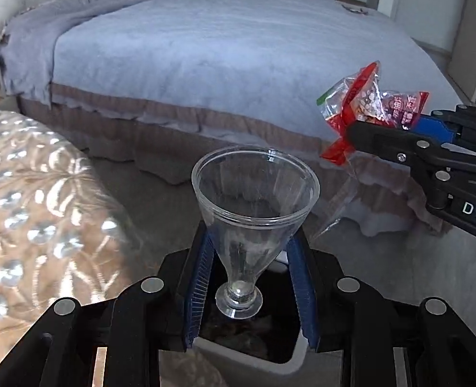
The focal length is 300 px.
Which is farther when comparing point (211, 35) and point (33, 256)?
point (211, 35)

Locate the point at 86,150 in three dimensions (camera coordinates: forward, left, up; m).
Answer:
(1.057, 0.604, 0.160)

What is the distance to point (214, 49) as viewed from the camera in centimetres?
66.8

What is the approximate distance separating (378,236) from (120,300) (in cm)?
95.5

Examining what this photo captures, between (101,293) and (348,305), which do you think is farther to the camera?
(101,293)

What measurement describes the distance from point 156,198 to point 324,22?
36.87 inches

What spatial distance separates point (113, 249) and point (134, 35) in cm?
77.2

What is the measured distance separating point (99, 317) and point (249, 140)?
2.307 feet

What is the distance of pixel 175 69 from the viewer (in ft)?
2.32

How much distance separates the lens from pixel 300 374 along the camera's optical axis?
0.58m

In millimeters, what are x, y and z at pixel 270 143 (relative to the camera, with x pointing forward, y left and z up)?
(733, -82, 126)

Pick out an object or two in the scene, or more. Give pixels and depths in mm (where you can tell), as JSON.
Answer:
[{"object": "clear plastic cup", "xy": [254, 218]}, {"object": "white trash bin", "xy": [275, 360], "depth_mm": 370}]

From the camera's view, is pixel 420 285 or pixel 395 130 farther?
pixel 420 285

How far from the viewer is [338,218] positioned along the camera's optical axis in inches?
34.56

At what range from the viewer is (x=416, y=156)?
0.388 ft

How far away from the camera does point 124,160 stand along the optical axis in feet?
3.36

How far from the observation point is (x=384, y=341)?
56 mm

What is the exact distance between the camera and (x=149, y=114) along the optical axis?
2.677ft
